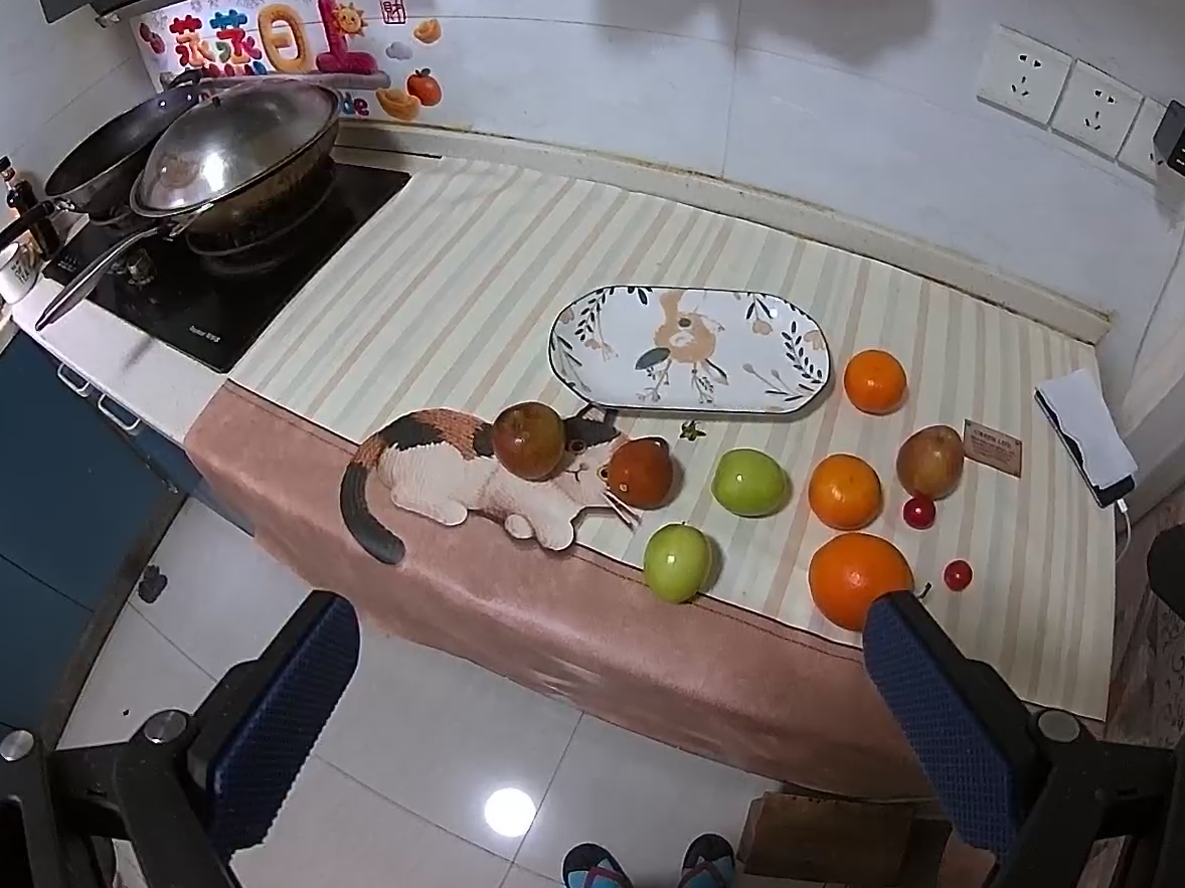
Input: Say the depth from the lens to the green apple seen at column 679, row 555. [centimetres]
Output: About 44.9cm
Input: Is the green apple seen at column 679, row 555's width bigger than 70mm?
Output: No
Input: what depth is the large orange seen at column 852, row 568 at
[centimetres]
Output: About 42.1cm
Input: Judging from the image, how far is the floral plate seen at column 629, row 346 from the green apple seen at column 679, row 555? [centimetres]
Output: About 24.1cm
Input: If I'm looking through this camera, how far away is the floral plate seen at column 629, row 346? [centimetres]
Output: About 61.4cm
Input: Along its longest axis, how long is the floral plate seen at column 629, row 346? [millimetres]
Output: About 277mm
